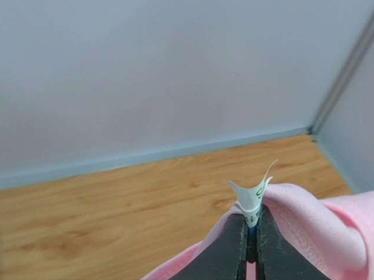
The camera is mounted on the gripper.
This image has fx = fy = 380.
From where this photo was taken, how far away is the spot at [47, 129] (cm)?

73.3

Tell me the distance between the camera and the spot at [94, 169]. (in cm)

83.3

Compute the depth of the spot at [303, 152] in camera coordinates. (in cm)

99.4

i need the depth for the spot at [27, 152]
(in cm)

75.2

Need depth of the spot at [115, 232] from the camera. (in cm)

73.7

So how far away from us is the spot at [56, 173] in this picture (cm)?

80.4

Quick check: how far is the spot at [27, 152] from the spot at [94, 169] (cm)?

13.3

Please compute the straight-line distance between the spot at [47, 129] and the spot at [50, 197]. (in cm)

13.4

